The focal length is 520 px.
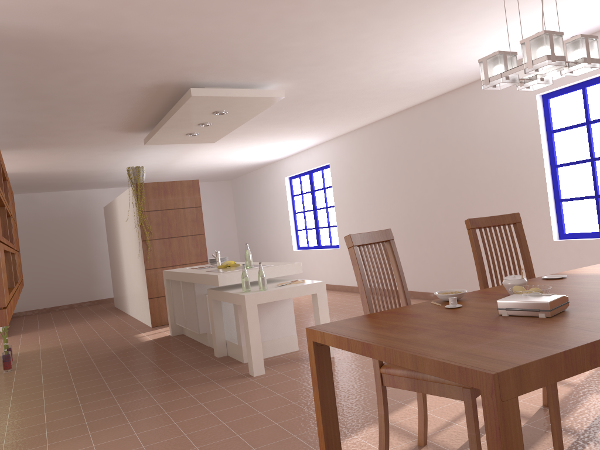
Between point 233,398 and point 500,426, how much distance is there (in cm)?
271

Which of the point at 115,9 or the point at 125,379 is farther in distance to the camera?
the point at 125,379

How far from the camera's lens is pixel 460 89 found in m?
5.91

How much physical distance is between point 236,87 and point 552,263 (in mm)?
3501

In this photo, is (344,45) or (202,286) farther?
(202,286)

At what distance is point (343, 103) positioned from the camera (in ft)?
19.7

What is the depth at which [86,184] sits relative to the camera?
10385 mm

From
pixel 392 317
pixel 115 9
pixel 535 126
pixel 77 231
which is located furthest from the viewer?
pixel 77 231

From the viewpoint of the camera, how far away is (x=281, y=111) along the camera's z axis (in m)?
6.07

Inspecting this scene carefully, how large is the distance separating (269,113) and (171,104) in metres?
1.29

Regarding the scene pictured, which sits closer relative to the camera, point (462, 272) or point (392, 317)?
point (392, 317)

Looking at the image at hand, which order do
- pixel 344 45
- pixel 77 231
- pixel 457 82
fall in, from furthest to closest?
pixel 77 231 > pixel 457 82 > pixel 344 45

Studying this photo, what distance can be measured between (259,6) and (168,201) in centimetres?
457

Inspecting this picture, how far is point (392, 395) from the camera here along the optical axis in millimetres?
3269

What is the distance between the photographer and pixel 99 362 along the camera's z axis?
17.4ft

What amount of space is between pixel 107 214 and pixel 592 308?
31.2ft

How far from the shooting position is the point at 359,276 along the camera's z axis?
7.50 feet

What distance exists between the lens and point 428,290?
6744mm

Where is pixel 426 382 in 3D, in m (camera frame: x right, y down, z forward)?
(0.51, 0.63, 2.07)

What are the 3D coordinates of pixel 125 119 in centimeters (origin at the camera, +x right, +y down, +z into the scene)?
(-188, -113, 559)

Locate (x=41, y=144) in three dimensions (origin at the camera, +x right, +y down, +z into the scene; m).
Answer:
(-3.14, -0.98, 6.31)

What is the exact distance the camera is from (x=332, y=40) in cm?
393

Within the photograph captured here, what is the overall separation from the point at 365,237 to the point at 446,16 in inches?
84.9
